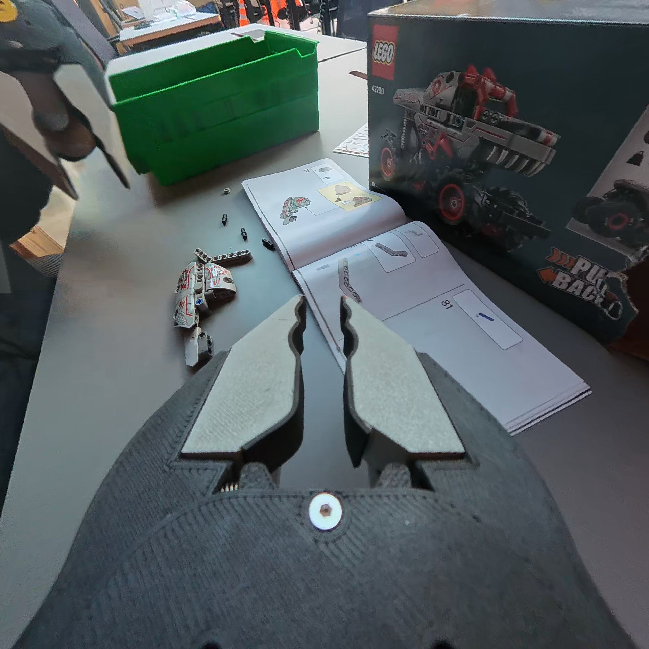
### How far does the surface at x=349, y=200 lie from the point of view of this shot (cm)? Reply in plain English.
That's 29.5 centimeters.

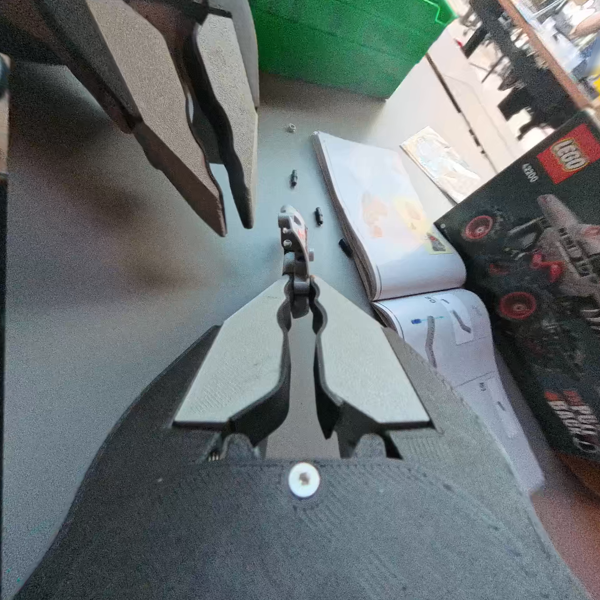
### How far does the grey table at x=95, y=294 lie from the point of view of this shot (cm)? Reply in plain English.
That's 15.4 centimeters.

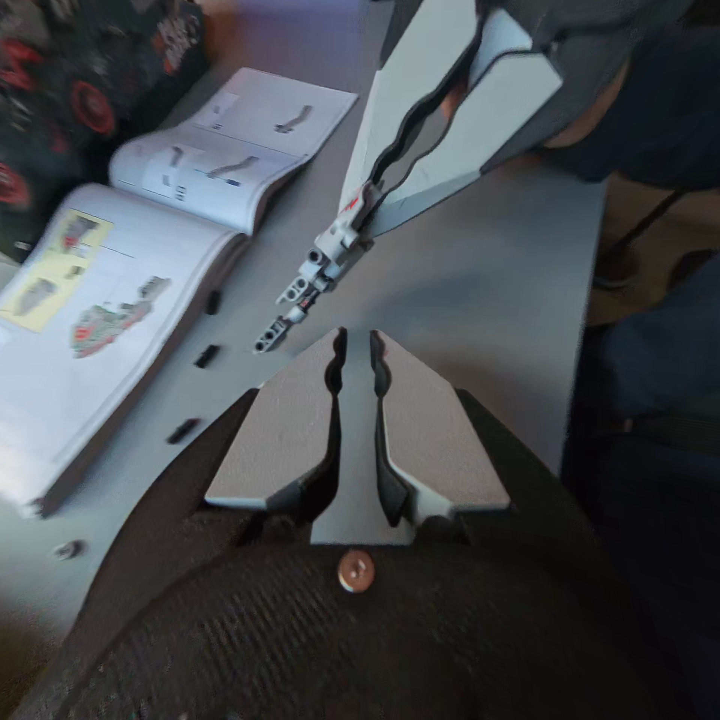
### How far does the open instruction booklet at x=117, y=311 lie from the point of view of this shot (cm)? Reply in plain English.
That's 18.9 centimeters.

